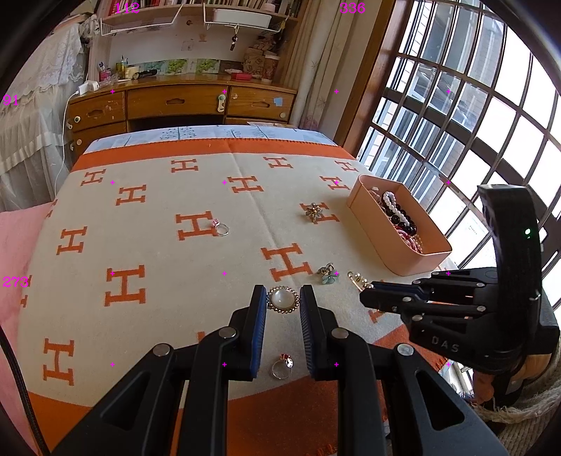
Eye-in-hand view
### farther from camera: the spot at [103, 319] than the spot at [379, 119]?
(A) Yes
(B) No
(B)

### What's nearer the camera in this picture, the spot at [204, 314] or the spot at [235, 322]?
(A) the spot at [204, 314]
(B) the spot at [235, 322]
(B)

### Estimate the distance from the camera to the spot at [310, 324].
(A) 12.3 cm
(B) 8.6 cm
(B)

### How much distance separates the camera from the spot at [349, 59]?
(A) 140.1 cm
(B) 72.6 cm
(B)

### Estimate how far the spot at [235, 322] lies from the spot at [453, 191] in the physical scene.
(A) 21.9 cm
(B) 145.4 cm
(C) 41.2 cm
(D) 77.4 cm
(D)

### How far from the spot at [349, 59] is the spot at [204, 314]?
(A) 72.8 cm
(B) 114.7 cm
(B)

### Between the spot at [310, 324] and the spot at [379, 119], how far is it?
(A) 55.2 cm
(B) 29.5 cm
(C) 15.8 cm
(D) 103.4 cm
(D)

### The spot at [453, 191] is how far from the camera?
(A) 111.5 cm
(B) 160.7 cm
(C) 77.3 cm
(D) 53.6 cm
(D)

